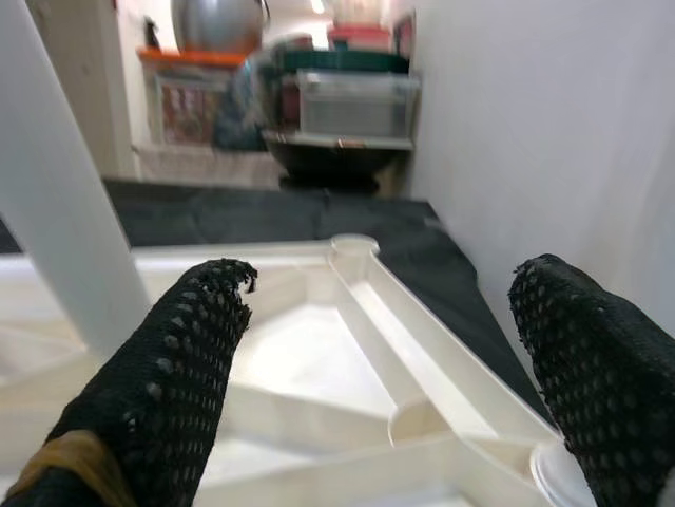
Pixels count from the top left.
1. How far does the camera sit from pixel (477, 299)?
Estimated at 45.1 cm.
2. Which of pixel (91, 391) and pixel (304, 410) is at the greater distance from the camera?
Pixel (304, 410) lies farther out.
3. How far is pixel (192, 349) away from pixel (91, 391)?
My estimate is 1.5 cm.
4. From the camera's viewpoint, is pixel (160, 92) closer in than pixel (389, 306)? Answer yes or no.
No
